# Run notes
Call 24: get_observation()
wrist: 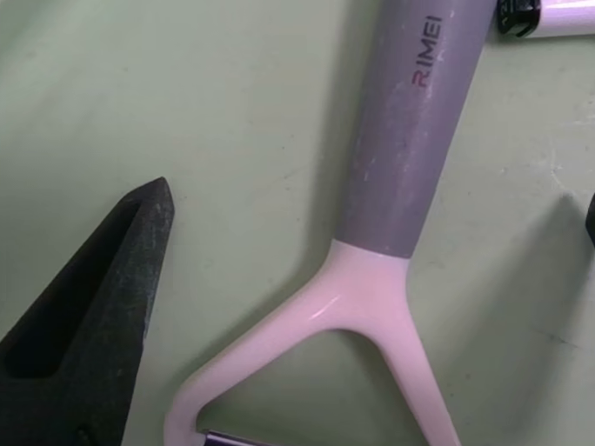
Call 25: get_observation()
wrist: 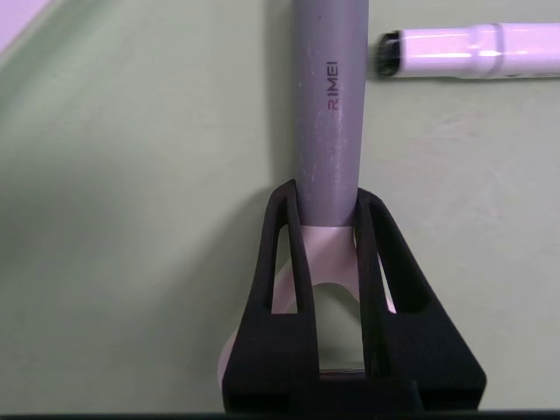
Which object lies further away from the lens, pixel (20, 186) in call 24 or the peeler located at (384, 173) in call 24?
pixel (20, 186) in call 24

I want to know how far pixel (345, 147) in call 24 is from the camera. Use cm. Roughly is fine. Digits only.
13

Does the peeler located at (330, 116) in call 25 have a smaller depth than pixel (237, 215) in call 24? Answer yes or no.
yes

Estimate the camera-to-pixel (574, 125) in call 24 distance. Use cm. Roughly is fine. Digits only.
13

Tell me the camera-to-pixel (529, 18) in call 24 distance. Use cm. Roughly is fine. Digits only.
12

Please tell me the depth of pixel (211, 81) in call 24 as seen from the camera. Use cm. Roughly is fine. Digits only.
13

